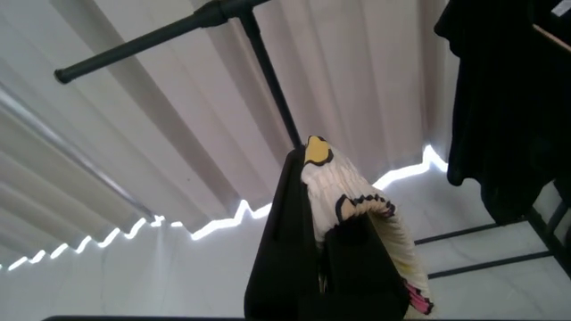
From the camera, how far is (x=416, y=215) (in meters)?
1.309

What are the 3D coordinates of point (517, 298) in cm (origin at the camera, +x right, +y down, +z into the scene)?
(82.6, 48.5, 100.4)

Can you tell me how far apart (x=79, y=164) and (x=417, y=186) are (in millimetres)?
1608

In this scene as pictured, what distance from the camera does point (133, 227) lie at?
1.774m

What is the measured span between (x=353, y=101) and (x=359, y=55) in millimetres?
189

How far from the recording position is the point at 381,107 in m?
1.159

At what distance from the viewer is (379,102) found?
1145 millimetres

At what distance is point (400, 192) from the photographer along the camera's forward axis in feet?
4.589

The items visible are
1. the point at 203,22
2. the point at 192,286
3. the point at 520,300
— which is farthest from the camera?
the point at 192,286

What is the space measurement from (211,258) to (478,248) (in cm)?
120.6

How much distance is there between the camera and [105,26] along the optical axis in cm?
80.2

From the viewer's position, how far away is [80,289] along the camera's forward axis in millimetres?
1621

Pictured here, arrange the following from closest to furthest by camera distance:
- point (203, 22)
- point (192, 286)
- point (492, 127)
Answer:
point (203, 22)
point (492, 127)
point (192, 286)

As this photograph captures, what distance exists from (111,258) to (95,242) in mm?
207

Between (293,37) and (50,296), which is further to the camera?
(50,296)

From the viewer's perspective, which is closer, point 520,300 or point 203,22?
point 203,22

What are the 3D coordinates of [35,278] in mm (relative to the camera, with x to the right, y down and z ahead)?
(-1517, 733, 1780)

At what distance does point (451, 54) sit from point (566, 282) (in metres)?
0.876

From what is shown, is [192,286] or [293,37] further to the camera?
[192,286]

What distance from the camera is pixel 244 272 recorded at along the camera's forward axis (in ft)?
4.526

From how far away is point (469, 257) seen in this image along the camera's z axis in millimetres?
1134

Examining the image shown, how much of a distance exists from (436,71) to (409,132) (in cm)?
28.7

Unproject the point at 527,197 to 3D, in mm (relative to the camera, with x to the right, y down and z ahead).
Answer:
(631, 96, 736)
